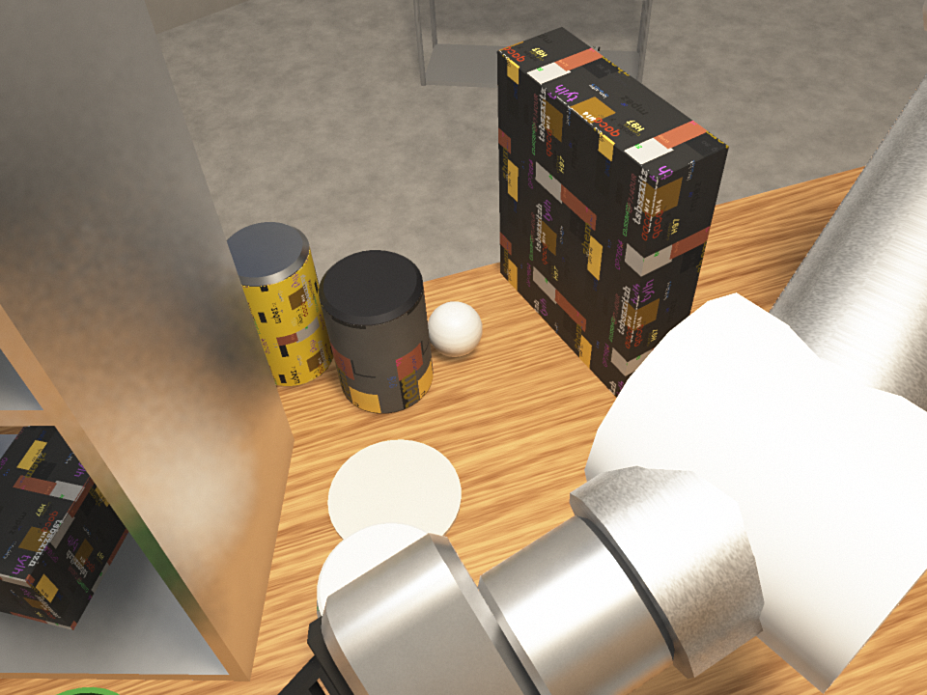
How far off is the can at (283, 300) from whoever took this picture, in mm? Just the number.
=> 608
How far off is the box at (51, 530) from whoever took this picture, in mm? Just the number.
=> 515
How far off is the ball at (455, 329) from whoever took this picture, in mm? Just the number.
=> 664
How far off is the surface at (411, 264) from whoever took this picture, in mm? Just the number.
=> 612
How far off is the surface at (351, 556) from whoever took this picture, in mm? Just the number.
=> 471
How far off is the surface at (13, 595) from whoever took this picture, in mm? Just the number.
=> 521
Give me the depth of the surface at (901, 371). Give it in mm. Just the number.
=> 298
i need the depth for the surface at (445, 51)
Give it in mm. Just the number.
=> 2595
